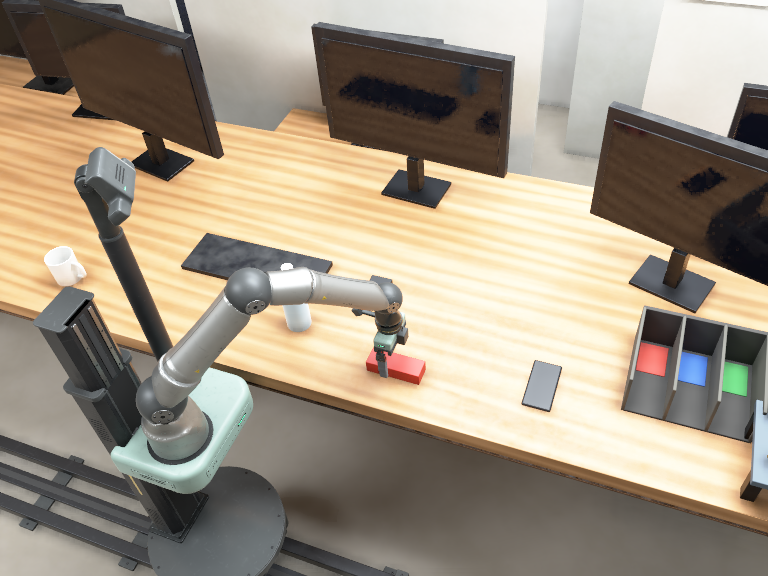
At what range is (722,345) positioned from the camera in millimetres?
1788

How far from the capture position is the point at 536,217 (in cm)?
234.6

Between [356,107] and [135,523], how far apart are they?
1.574 meters

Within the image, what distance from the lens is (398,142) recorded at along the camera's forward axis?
234.8 cm

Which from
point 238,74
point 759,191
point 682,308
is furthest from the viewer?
point 238,74

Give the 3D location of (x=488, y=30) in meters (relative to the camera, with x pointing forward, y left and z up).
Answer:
(2.462, -0.352, 0.868)

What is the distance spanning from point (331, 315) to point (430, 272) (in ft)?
1.089

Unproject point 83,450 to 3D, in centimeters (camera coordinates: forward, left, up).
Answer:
(272.5, 112.1, -60.6)

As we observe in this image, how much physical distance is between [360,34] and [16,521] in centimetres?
201.1

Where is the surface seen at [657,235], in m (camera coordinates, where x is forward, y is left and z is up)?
(2.009, -0.752, 0.144)

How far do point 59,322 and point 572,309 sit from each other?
1.327m

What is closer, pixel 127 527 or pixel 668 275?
pixel 668 275

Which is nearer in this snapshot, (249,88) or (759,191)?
(759,191)

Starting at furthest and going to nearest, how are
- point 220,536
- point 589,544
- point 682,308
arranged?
point 589,544, point 220,536, point 682,308

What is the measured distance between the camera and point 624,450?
1.750 m

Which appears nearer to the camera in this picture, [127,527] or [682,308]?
[682,308]

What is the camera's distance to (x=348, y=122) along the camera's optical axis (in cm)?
238.6

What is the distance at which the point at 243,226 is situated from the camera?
7.914 ft

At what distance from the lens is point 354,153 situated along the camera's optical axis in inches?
104.41

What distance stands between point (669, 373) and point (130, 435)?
1376mm

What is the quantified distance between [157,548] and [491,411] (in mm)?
1110

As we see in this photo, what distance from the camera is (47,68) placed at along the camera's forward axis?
2864mm

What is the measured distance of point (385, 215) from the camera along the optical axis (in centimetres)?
240.3
